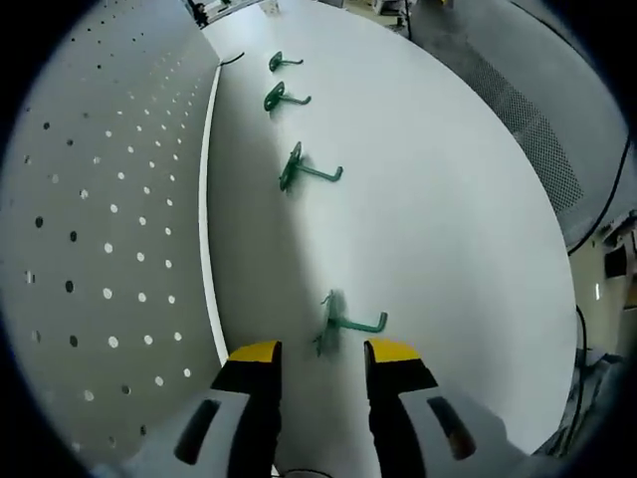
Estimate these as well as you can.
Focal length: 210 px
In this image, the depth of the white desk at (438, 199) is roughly 14.6 centimetres.
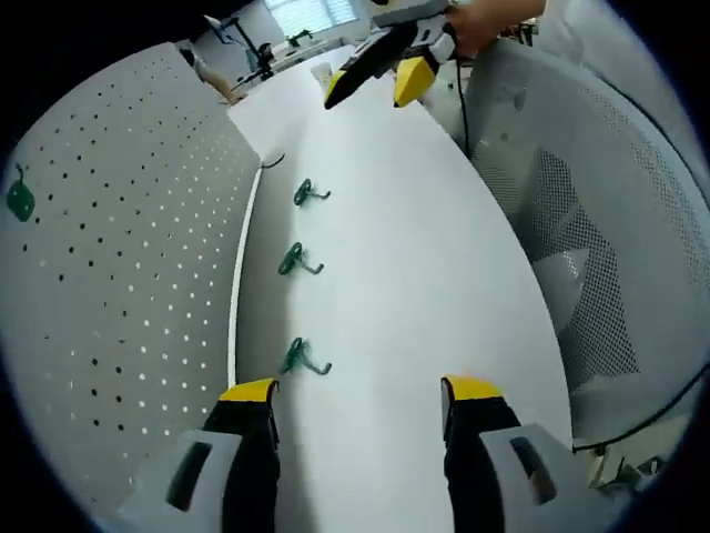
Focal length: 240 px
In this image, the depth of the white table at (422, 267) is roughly 22.9 centimetres.
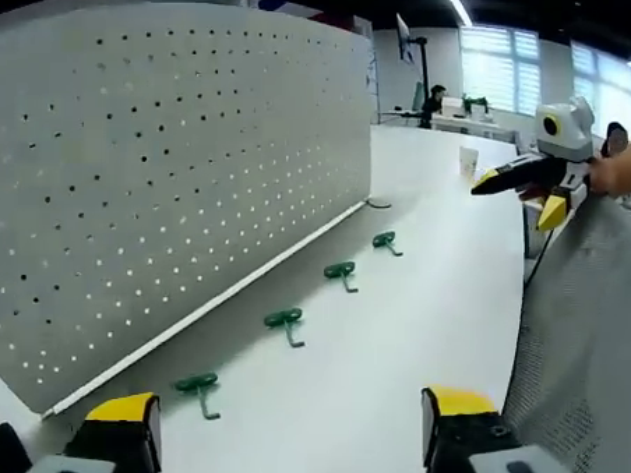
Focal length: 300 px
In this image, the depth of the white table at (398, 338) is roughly 30.0 centimetres.
